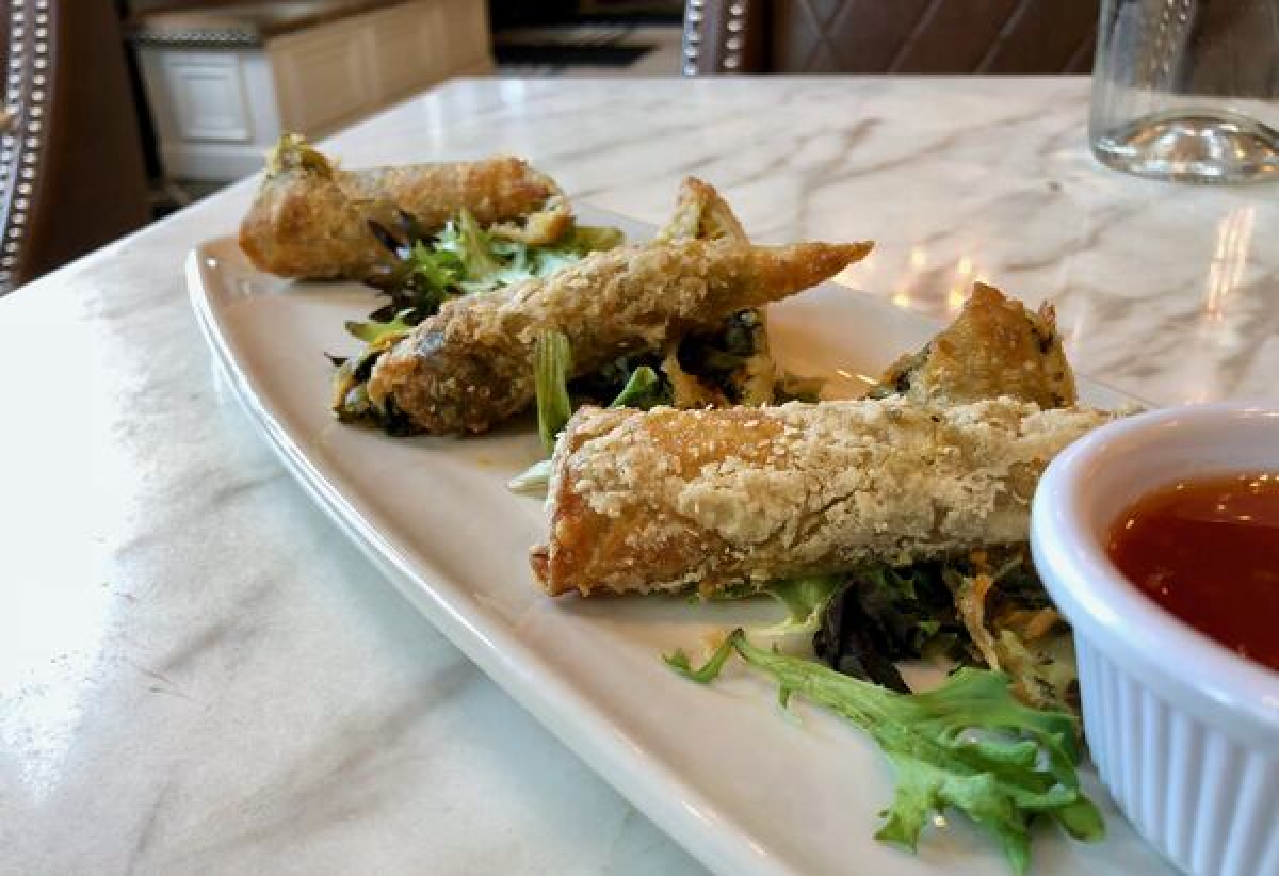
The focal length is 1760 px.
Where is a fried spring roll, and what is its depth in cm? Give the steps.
Position in the image: (787, 489)
Edges: (553, 514), (1107, 416)
Size in the image = √((1107 - 553)² + (514 - 416)²) = 563 px
Real size ≈ 9.0 cm
Distance = focal length · real size / size in the image = 1760 · 9.0 / 563 = 28.1 cm
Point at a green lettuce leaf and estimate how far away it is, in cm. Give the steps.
Position in the image: (553, 384)
Edges: (548, 452), (553, 331)
Size in the image = √((553 - 548)² + (452 - 331)²) = 121 px
Real size ≈ 2.3 cm
Distance = focal length · real size / size in the image = 1760 · 2.3 / 121 = 33.5 cm
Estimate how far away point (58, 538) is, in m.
0.32
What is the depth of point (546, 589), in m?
0.28
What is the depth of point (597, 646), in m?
0.27
